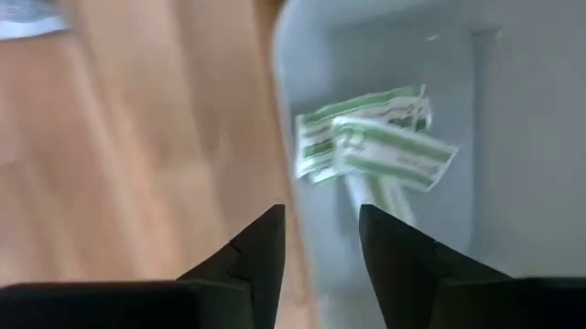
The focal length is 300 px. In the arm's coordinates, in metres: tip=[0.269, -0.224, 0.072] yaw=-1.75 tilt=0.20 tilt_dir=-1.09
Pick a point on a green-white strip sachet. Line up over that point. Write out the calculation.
Green-white strip sachet: at (383, 150)
Where the gripper would land: (297, 166)
Offset right in the image ≈ 0.053 m
Offset up in the image ≈ 0.010 m
Image right, in the arm's axes = (cos(yaw), sin(yaw)) = (cos(-1.75), sin(-1.75)) = (-0.178, -0.984)
Image up, in the arm's axes = (-sin(yaw), cos(yaw)) = (0.984, -0.178)
Move = offset right × image right + offset up × image up = 0.053 × (-0.178, -0.984) + 0.010 × (0.984, -0.178) = (0.000, -0.054) m
Target = tip + move = (0.269, -0.224) + (0.000, -0.054) = (0.269, -0.278) m
Length of the move = √(0.000² + (-0.054)²) = 0.054 m
Lined up already (within 0.02 m)? 0.054 ≥ 0.02, so no
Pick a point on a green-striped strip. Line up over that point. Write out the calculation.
Green-striped strip: at (363, 164)
Where the gripper would land: (297, 166)
Offset right in the image ≈ 0.042 m
Offset up in the image ≈ 0.000 m
Image right, in the arm's axes = (cos(yaw), sin(yaw)) = (cos(-1.75), sin(-1.75)) = (-0.178, -0.984)
Image up, in the arm's axes = (-sin(yaw), cos(yaw)) = (0.984, -0.178)
Move = offset right × image right + offset up × image up = 0.042 × (-0.178, -0.984) + 0.000 × (0.984, -0.178) = (-0.007, -0.041) m
Target = tip + move = (0.269, -0.224) + (-0.007, -0.041) = (0.262, -0.265) m
Length of the move = √((-0.007)² + (-0.041)²) = 0.042 m
Lined up already (within 0.02 m)? 0.042 ≥ 0.02, so no
